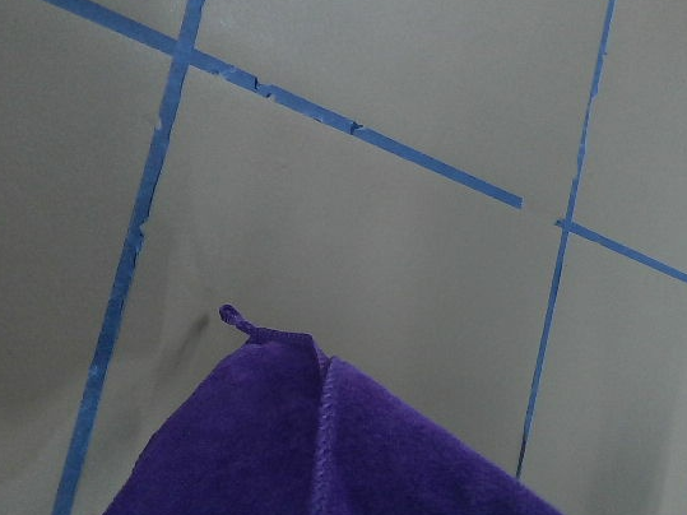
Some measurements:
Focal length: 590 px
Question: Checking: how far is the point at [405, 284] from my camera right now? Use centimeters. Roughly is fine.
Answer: approx. 46 cm

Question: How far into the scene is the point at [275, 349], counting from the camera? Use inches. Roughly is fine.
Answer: approx. 8 in

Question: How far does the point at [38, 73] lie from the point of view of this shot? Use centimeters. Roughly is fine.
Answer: approx. 30 cm

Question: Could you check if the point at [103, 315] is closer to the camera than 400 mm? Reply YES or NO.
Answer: YES

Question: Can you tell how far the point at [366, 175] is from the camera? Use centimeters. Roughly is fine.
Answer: approx. 43 cm

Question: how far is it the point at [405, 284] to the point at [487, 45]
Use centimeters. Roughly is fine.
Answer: approx. 21 cm

